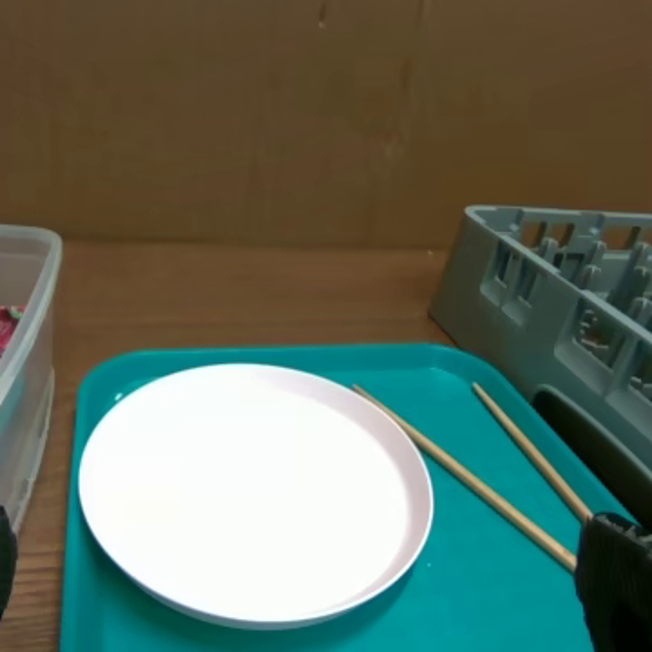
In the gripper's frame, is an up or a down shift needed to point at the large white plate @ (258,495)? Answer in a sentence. To aim directly at the large white plate @ (258,495), the end effector must shift, in its own frame, down.
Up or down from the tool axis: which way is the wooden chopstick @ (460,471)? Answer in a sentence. In the end effector's frame, pointing straight at the wooden chopstick @ (460,471) requires the gripper to move down.
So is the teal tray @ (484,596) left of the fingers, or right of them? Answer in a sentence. Aligning the TCP with the teal tray requires a shift to the right.
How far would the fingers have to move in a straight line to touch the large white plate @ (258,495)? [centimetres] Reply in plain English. Distance from the fingertips to the large white plate: 23.5 centimetres.
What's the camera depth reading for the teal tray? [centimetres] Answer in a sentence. The z-distance from the camera to the teal tray is 29.1 centimetres.
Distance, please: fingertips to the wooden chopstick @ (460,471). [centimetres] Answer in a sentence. The gap between the jaw tips and the wooden chopstick @ (460,471) is about 28.9 centimetres.
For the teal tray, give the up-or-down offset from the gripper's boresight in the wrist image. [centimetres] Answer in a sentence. Looking through the wrist camera, the vertical separation between the gripper's forward line and the teal tray is 17.5 centimetres down.
